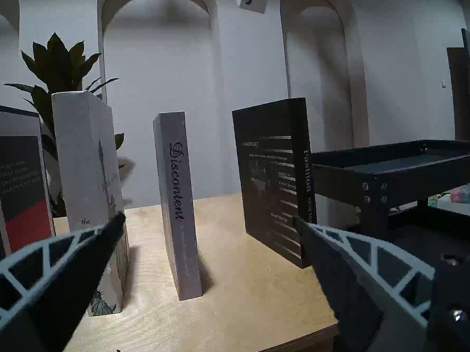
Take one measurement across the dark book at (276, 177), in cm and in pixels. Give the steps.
True size ≈ 24.8 cm
Edges: (268, 103), (286, 258)
Size in the image = √((286 - 268)² + (258 - 103)²) = 156 px
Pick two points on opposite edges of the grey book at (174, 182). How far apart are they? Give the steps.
True size ≈ 23.8 cm
Edges: (168, 112), (186, 299)
Size in the image = √((186 - 168)² + (299 - 112)²) = 188 px
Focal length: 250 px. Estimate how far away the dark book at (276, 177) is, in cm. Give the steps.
Distance from the camera = focal length · true size / size in the image = 250 · 24.8 / 156 = 39.7 cm
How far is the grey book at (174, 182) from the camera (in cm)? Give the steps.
Distance from the camera = focal length · true size / size in the image = 250 · 23.8 / 188 = 31.6 cm
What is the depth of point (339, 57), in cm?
221.3
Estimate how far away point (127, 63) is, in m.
1.741
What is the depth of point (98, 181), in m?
0.286
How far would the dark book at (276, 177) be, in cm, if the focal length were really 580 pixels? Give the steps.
Distance from the camera = focal length · true size / size in the image = 580 · 24.8 / 156 = 92.2 cm
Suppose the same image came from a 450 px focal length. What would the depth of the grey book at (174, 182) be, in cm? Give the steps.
Distance from the camera = focal length · true size / size in the image = 450 · 23.8 / 188 = 57.0 cm
